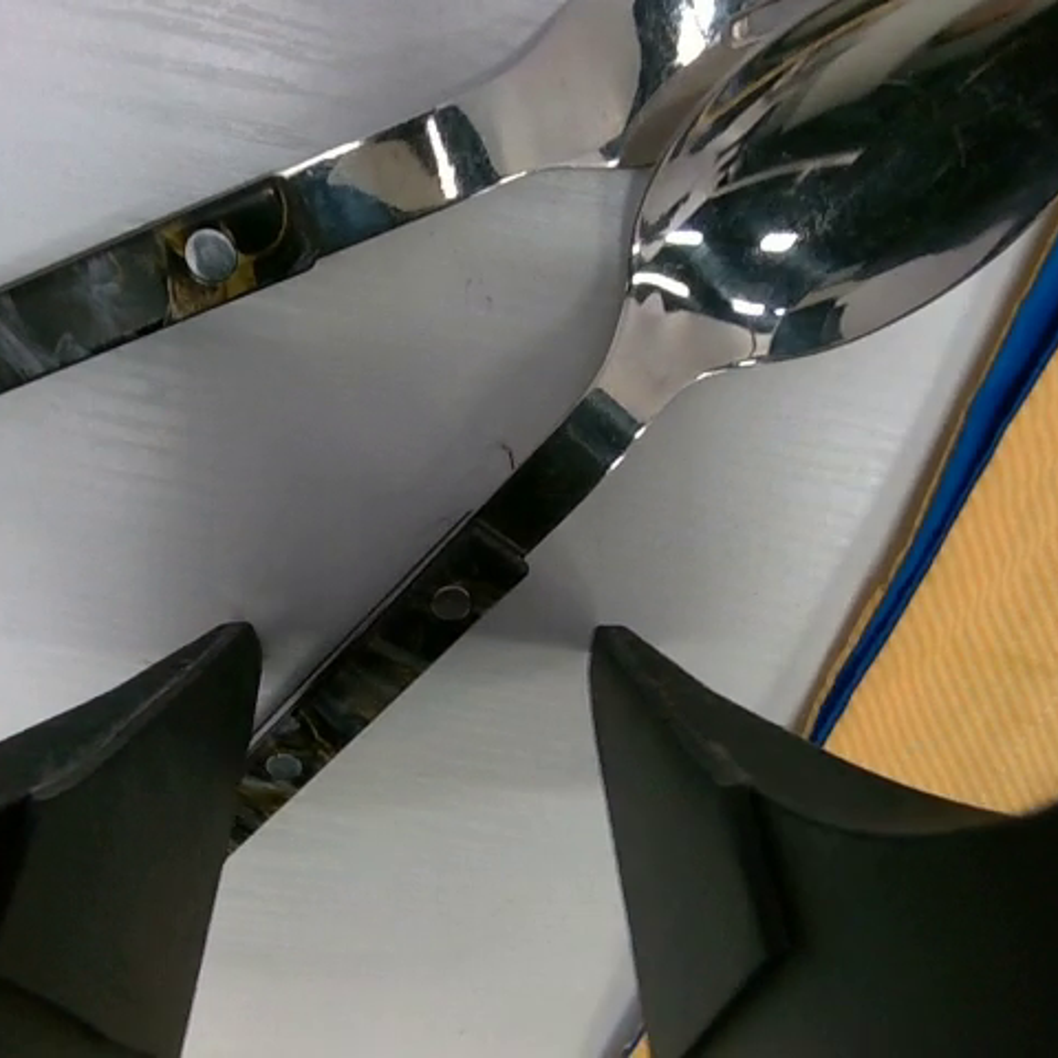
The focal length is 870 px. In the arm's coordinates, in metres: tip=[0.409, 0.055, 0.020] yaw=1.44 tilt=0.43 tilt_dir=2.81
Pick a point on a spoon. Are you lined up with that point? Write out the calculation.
Spoon: pixel (840, 197)
Going straight down, the gripper lands at: (424, 641)
Error right in the picture ≈ 0.050 m
Error up in the picture ≈ 0.074 m
Picture right, in the arm's axes = (cos(yaw), sin(yaw)) = (cos(1.44), sin(1.44)) = (0.130, 0.991)
Picture up, in the arm's axes = (-sin(yaw), cos(yaw)) = (-0.991, 0.130)
Move = error right × picture right + error up × picture up = 0.050 × (0.130, 0.991) + 0.074 × (-0.991, 0.130) = (-0.067, 0.059) m
New position = tip + move = (0.409, 0.055) + (-0.067, 0.059) = (0.342, 0.114) m
Length of the move = √((-0.067)² + 0.059²) = 0.089 m
Lined up (within 0.02 m)? 0.089 ≥ 0.02, so no
